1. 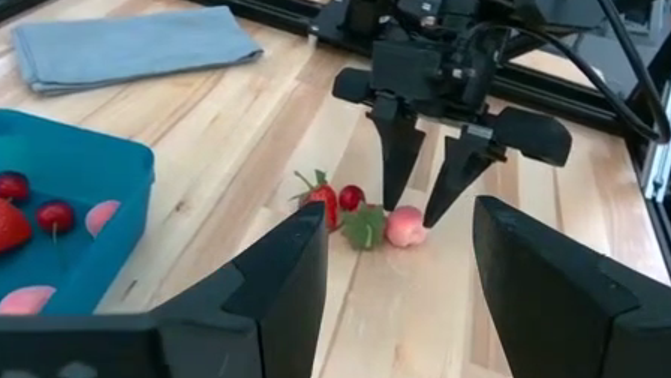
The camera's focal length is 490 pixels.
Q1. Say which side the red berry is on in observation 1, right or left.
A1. left

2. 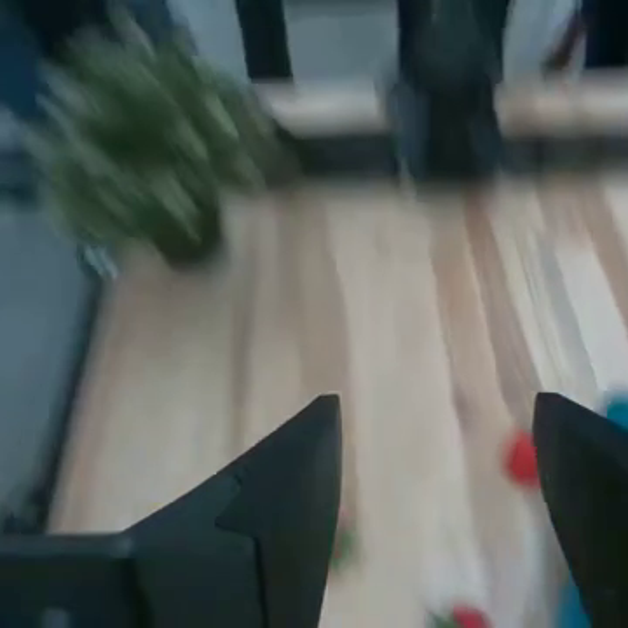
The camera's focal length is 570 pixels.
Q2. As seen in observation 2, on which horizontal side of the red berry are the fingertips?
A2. left

